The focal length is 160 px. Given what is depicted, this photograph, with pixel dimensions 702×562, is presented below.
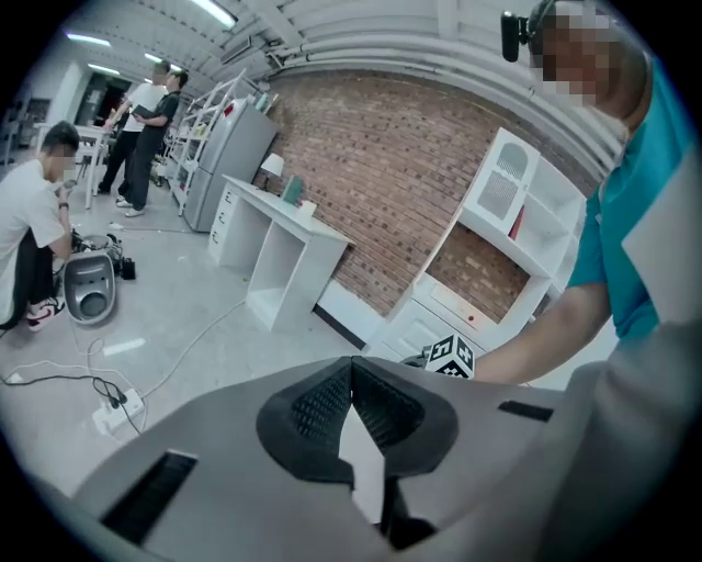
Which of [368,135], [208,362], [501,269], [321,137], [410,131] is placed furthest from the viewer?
[321,137]

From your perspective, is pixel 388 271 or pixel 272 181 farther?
pixel 272 181

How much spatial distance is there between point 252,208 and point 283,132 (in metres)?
1.168

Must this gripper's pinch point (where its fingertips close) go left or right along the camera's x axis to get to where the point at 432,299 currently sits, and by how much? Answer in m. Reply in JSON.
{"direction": "right", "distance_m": 0.406}

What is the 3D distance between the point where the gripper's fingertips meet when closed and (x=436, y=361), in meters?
0.216

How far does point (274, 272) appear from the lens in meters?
1.217

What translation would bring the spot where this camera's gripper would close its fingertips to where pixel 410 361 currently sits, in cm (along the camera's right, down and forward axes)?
(12.8, 13.2, 22.7)

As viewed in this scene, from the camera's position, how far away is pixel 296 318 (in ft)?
4.133

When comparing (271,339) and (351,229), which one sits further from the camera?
(351,229)

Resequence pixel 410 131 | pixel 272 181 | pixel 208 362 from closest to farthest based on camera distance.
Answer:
pixel 208 362 < pixel 410 131 < pixel 272 181

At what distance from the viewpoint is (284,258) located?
1219 millimetres

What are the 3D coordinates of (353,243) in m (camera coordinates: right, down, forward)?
(0.029, -0.287, 1.310)

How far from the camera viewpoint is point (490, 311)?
3.282 feet

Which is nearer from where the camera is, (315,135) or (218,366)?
(218,366)

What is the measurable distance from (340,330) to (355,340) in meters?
0.159

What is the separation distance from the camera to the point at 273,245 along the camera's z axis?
104.8cm

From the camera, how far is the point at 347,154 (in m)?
1.279

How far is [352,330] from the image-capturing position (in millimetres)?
1401

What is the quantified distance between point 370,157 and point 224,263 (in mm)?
1588

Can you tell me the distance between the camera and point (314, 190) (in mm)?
1438

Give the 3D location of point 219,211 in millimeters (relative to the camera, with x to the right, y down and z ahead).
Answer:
(-1151, -598, 1187)

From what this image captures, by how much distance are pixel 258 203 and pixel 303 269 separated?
1.908ft

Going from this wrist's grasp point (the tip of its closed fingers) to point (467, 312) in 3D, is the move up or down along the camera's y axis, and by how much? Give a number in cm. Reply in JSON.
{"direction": "down", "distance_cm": 10.9}

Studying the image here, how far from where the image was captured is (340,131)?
126.8 centimetres

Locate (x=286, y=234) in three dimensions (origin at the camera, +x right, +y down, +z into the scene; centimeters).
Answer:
(-44.0, -31.0, 109.4)

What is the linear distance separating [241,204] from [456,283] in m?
1.764

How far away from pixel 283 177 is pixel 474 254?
1928 millimetres
